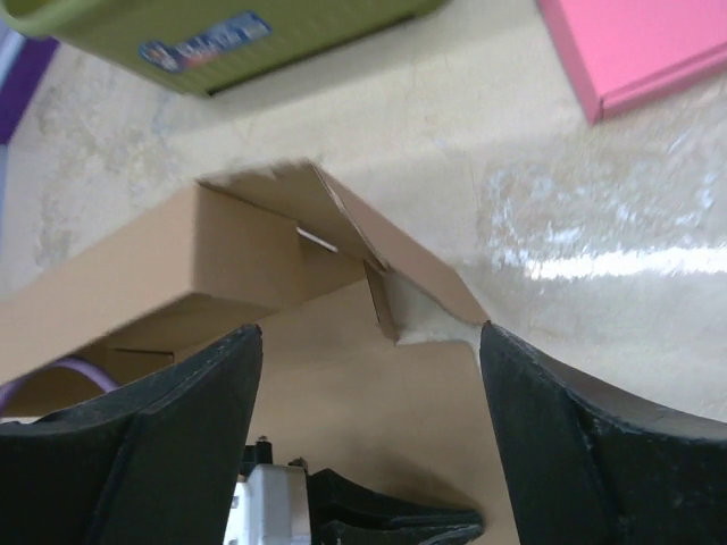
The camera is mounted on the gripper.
Robot, is the box at [629, 51] under 20 inches from your finger tips?
Answer: yes
Estimate depth: the green tub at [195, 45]. (in inches) A rough figure will do. Leave out the unit.
Answer: 14
What lateral offset do the fingertips have to make up to be aligned with the green tub, in inches? A rough figure will do. Leave out the unit. Use signs: + is right.
Answer: -6
